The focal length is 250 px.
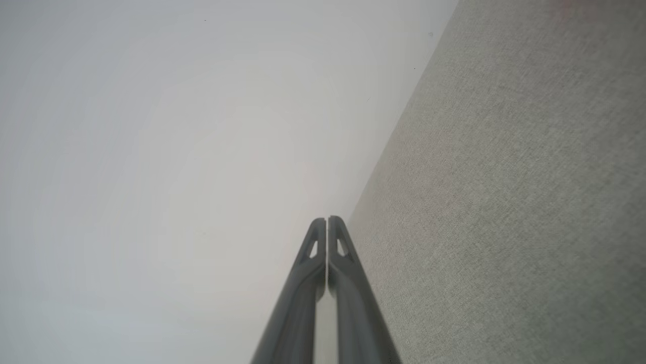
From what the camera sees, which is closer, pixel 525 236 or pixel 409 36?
pixel 525 236

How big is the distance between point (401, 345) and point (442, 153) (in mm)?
187

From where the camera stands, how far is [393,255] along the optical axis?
0.281 meters

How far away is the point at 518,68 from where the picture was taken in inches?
7.25

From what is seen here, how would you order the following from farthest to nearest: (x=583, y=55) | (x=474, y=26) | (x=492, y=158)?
(x=474, y=26)
(x=492, y=158)
(x=583, y=55)

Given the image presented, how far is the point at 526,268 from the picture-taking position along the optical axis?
0.145 meters

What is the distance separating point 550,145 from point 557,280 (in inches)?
3.08

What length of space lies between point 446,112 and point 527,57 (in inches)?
3.45

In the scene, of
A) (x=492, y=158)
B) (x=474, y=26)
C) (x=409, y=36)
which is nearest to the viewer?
(x=492, y=158)

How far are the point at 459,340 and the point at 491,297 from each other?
0.142 feet

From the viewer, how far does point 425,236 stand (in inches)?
9.34

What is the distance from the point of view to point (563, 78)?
14.7 cm

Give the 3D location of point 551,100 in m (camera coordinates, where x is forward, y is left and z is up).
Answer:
(0.152, -0.145, 0.050)

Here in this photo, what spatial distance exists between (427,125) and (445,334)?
21.3 cm

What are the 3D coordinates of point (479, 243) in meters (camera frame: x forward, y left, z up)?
(0.179, -0.115, -0.046)

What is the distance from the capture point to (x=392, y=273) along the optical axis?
274 millimetres

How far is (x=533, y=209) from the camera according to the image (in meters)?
0.148

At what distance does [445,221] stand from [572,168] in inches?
3.89

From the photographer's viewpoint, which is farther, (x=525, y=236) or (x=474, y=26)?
(x=474, y=26)

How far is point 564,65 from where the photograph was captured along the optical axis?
0.489 ft

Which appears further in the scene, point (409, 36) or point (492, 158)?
point (409, 36)

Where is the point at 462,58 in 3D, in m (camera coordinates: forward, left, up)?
(0.264, -0.152, 0.131)

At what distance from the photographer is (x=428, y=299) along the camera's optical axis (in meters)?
0.213
